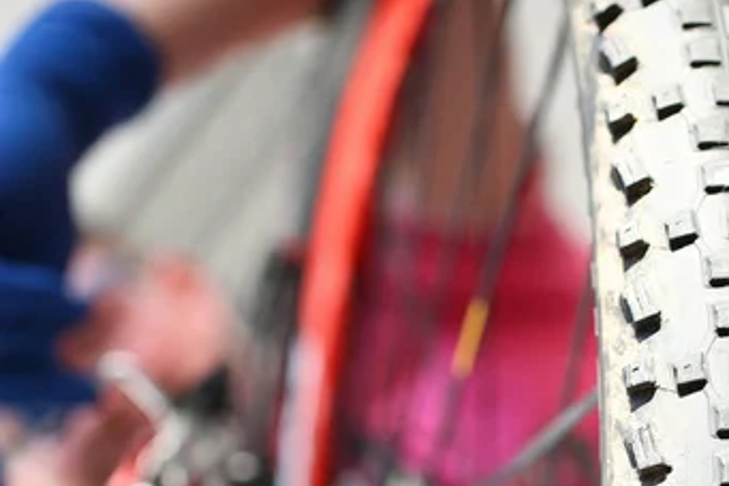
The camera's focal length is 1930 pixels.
<question>How far is the yellow strip from me, looking through this camera in inches?</question>
<answer>31.3</answer>
<question>Which object lies further away from the lens, the spot at pixel 614,183 or the spot at pixel 244,86?</question>
<answer>spot at pixel 244,86</answer>
<question>Please report the distance between the lens and the spot at pixel 556,279. Report lengths in inches.</question>
<answer>36.5</answer>
<question>From the viewpoint of this shot, is the spot at pixel 411,339 under 50 inches away?</question>
<answer>Yes</answer>
